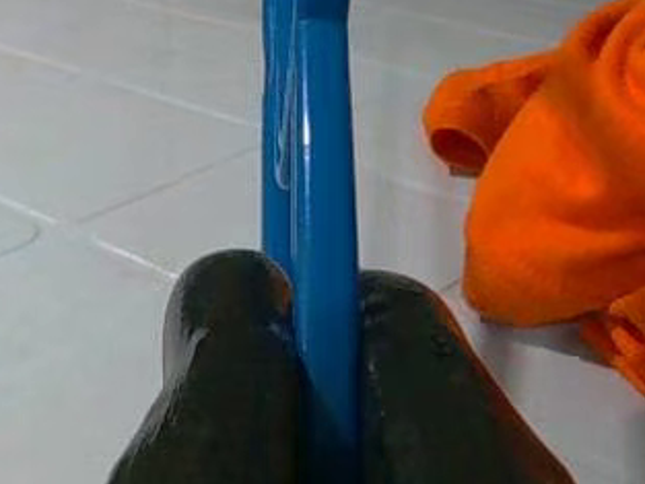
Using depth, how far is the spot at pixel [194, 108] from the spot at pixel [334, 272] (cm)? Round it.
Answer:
~31 cm
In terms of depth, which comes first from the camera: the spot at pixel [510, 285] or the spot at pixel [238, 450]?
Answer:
the spot at pixel [238, 450]
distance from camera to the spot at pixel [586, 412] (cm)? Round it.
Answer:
~22 cm
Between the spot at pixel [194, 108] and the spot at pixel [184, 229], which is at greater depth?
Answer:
the spot at pixel [194, 108]
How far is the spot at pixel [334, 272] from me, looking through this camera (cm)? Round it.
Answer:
~8 cm
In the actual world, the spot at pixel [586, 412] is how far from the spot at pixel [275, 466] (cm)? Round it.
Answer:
~18 cm
